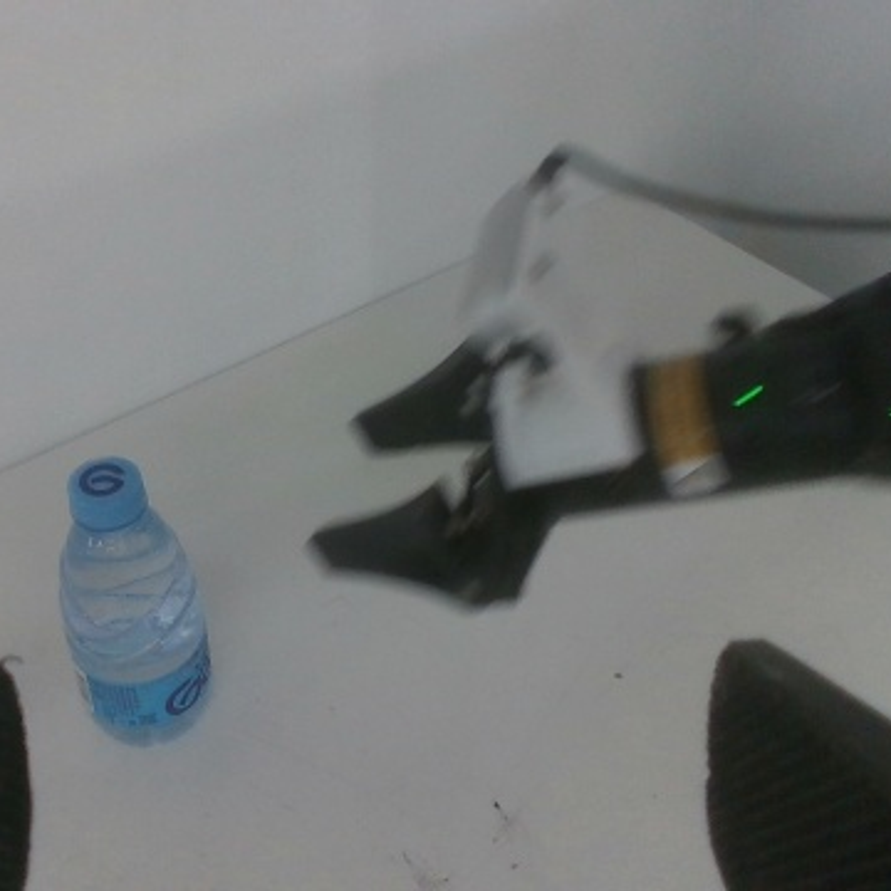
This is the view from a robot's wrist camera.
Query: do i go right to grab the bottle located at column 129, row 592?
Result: no
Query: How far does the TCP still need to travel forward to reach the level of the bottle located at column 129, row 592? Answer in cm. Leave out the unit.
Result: 33.7
